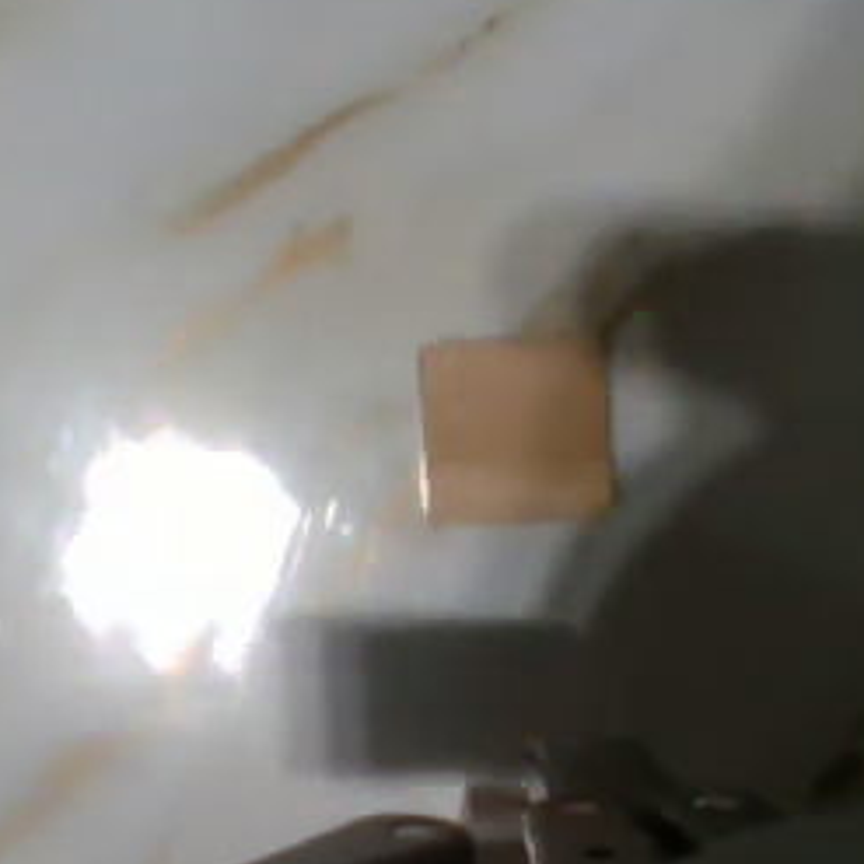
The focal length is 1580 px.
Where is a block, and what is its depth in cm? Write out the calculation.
Position in the image: (519, 463)
Opposite edges: (425, 434), (607, 427)
Apparent size = sqrt((607 - 425)^2 + (434 - 427)^2) = 182 px
Real size: about 2.9 cm
Distance from the camera = focal length * real size / apparent size = 1580 * 2.9 / 182 = 25.2 cm
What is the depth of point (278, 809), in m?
0.286
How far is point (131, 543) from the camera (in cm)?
28.7
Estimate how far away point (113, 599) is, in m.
0.287
